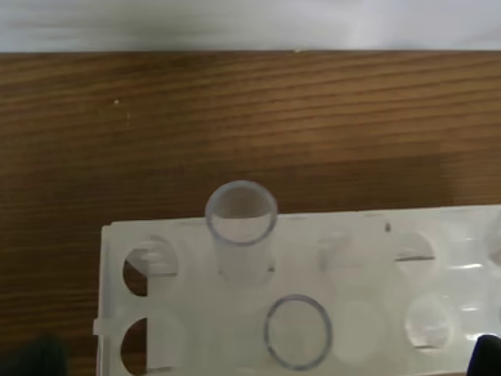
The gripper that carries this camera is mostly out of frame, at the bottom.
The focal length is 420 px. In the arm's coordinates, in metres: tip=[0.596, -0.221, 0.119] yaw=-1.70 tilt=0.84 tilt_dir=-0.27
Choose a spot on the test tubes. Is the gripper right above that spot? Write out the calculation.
Test tubes: pixel (298, 331)
Where the gripper would land: (253, 362)
Offset right in the image ≈ 0.014 m
Offset up in the image ≈ 0.010 m
Image right, in the arm's axes = (cos(yaw), sin(yaw)) = (cos(-1.70), sin(-1.70)) = (-0.129, -0.992)
Image up, in the arm's axes = (-sin(yaw), cos(yaw)) = (0.992, -0.129)
Move = offset right * image right + offset up * image up = 0.014 * (-0.129, -0.992) + 0.010 * (0.992, -0.129) = (0.008, -0.015) m
Target = tip + move = (0.596, -0.221) + (0.008, -0.015) = (0.604, -0.236) m
Distance to move = sqrt(0.008^2 + (-0.015)^2) = 0.017 m
Lined up (within 0.02 m)? 0.017 < 0.02, so yes
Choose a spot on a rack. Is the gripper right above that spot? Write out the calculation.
Rack: pixel (376, 295)
Where the gripper would land: (253, 362)
Offset right in the image ≈ 0.039 m
Offset up in the image ≈ 0.022 m
Image right, in the arm's axes = (cos(yaw), sin(yaw)) = (cos(-1.70), sin(-1.70)) = (-0.129, -0.992)
Image up, in the arm's axes = (-sin(yaw), cos(yaw)) = (0.992, -0.129)
Move = offset right * image right + offset up * image up = 0.039 * (-0.129, -0.992) + 0.022 * (0.992, -0.129) = (0.017, -0.042) m
Target = tip + move = (0.596, -0.221) + (0.017, -0.042) = (0.613, -0.263) m
Distance to move = sqrt(0.017^2 + (-0.042)^2) = 0.045 m
Lined up (within 0.02 m)? 0.045 >= 0.02, so no
